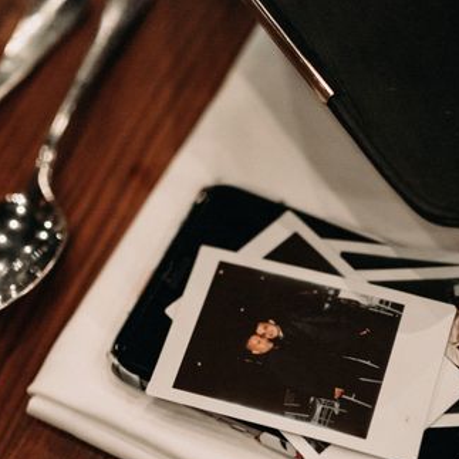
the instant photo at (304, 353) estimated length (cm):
8.6
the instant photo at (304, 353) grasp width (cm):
5.0
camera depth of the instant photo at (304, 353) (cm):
34.0
